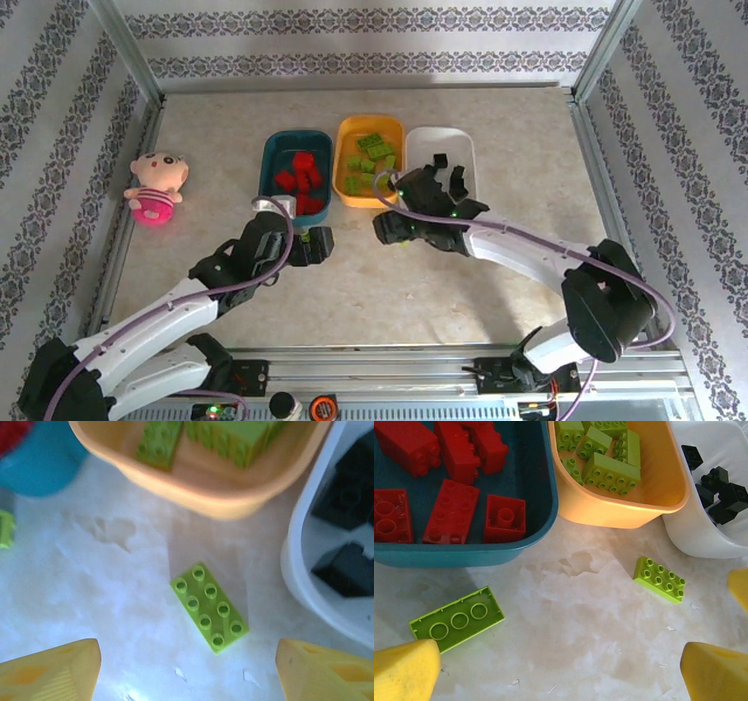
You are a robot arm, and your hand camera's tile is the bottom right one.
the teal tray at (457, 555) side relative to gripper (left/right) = left
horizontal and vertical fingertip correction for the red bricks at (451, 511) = 9 cm to the left; 2 cm up
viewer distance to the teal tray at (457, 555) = 16 cm
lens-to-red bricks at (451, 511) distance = 21 cm
